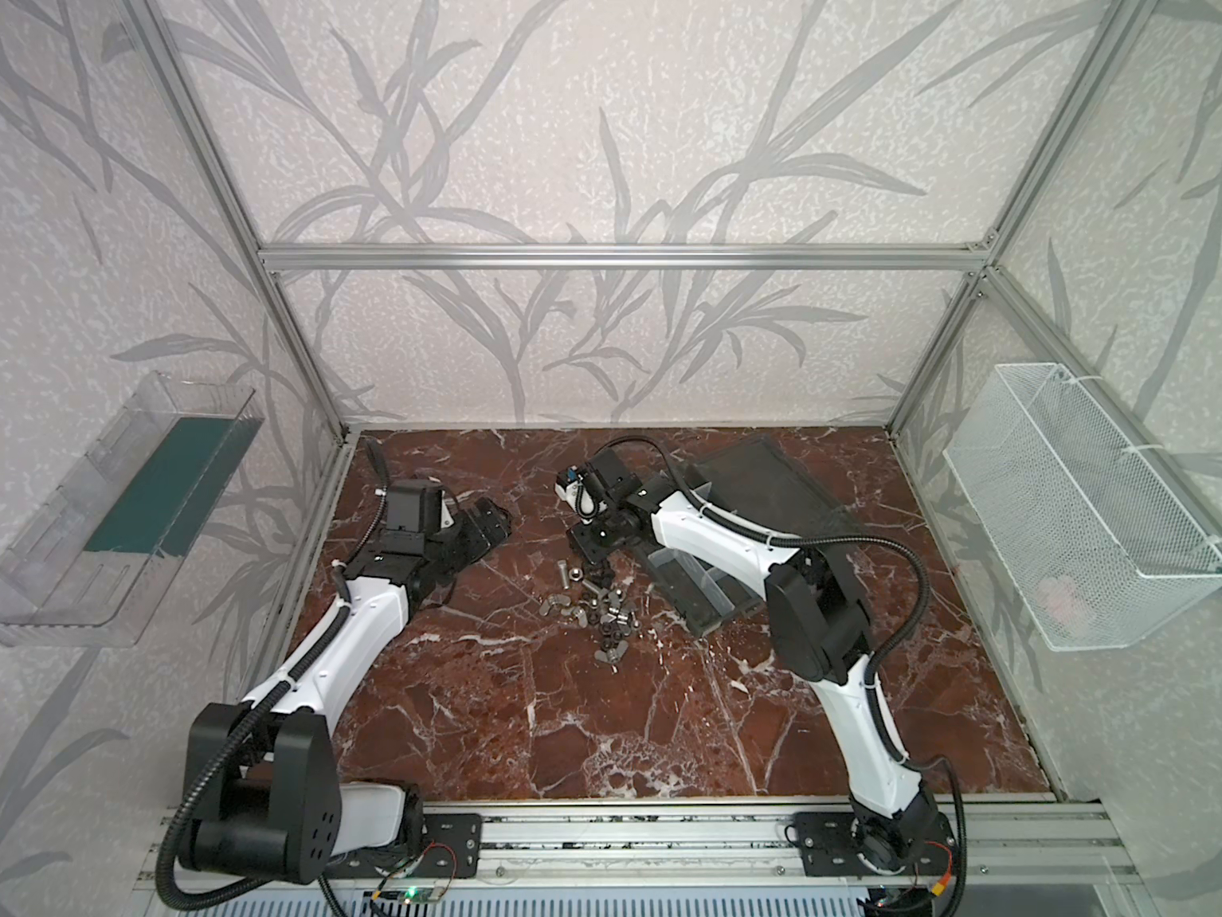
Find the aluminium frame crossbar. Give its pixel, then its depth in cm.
(305, 254), 96.2 cm
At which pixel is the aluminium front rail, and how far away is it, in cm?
(513, 848), 76.6 cm
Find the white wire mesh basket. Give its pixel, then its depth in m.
(1094, 566), 0.774 m
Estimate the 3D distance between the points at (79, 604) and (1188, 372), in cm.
125.0
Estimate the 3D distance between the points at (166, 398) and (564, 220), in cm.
63.0
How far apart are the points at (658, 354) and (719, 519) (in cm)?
57.3
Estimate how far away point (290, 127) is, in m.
0.832
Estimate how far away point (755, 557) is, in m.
0.600
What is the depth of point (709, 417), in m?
1.278
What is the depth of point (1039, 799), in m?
0.814
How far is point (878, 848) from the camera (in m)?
0.658
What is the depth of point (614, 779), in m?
0.808
